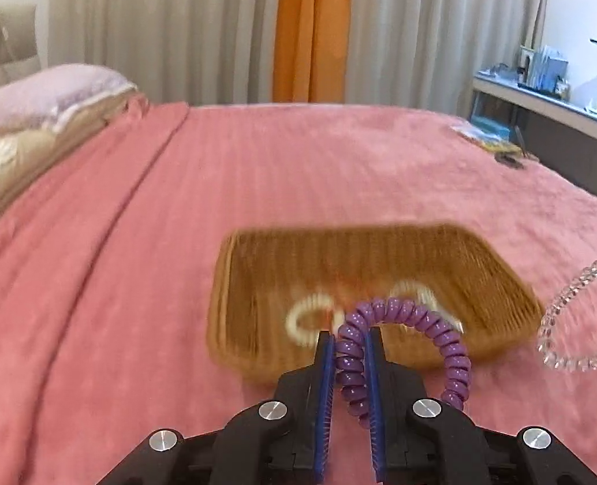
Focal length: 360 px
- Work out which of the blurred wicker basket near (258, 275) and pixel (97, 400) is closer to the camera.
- Pixel (97, 400), it seems.
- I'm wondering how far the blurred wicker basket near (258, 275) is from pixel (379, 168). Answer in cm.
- My estimate is 44.1 cm.
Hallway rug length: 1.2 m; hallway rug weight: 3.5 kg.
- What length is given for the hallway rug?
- The hallway rug is given as 1.2 m long.
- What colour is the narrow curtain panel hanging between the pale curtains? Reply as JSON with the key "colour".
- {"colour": "orange"}
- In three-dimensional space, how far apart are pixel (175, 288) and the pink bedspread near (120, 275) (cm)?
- About 8.1 cm apart.
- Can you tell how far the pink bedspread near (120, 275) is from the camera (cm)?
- Around 39.5 cm.
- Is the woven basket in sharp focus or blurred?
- It is blurred.
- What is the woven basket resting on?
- The basket is on the bed.
